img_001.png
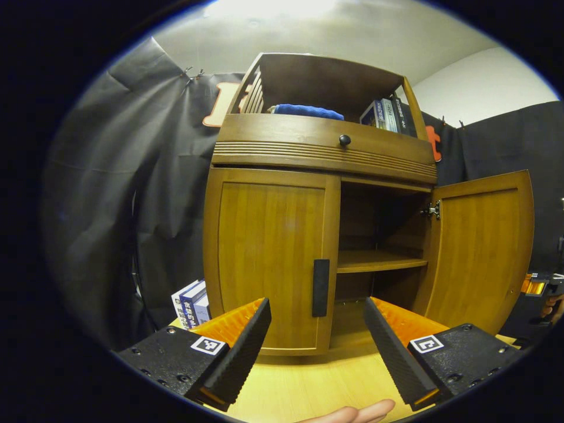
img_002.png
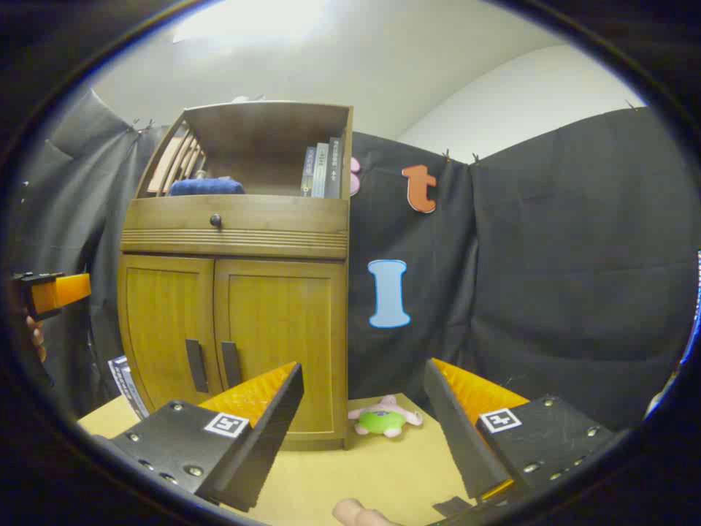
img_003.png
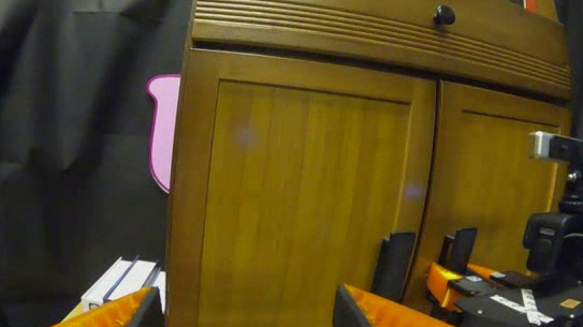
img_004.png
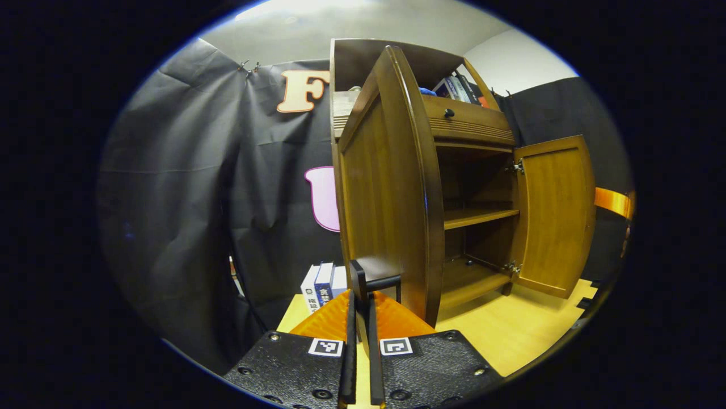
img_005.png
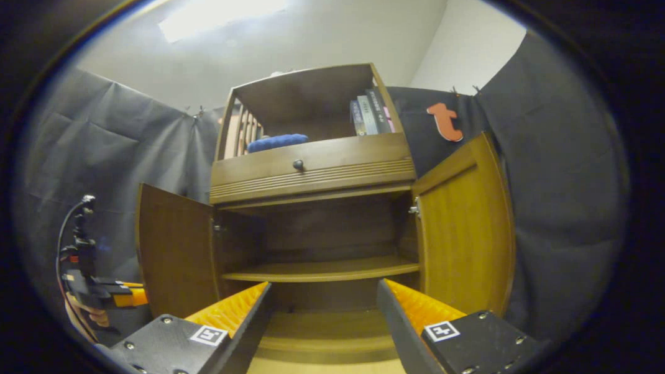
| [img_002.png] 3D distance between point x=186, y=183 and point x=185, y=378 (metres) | 0.524 |
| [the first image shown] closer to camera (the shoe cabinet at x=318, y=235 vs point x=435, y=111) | shoe cabinet at x=318, y=235 |
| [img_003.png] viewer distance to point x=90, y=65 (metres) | 0.568 |
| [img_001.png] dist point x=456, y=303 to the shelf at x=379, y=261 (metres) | 0.234 |
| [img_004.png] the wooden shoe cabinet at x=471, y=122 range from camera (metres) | 0.357 |
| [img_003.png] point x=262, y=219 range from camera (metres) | 0.332 |
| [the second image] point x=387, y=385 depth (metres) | 0.869 |
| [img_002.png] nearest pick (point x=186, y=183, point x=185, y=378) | point x=185, y=378 |
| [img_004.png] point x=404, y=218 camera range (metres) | 0.128 |
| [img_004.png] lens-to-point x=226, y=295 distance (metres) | 0.404 |
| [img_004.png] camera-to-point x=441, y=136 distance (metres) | 0.347 |
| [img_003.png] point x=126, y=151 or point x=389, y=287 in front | point x=389, y=287 |
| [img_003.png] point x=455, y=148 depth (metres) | 0.356 |
